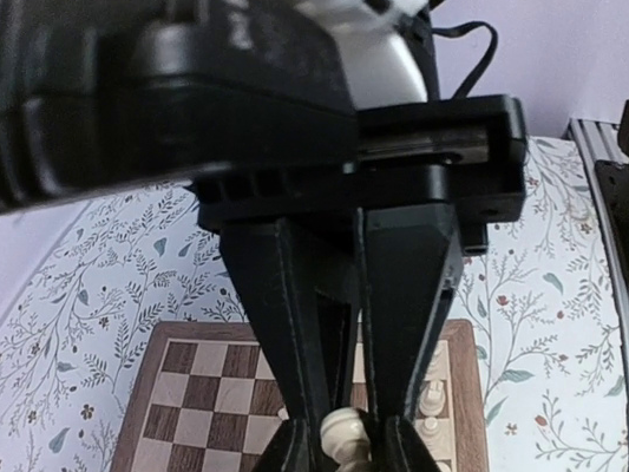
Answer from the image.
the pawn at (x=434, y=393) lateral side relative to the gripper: right
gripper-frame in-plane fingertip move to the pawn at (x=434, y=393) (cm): 6 to the right, 13 down
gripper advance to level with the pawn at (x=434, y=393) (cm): 13
